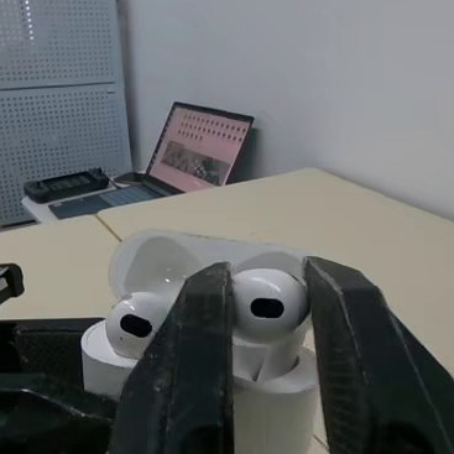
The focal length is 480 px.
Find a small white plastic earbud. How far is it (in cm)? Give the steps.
Position in the image: (136, 318)
Edge pixels: (114, 350), (152, 294)
Size in the image = sqrt((152 - 114)**2 + (350 - 294)**2) = 68 px
Real size ~ 1.5 cm
Depth = focal length * real size / size in the image = 480 * 1.5 / 68 = 10.6 cm
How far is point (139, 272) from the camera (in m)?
0.117
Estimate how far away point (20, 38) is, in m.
1.266
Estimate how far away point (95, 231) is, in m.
0.620
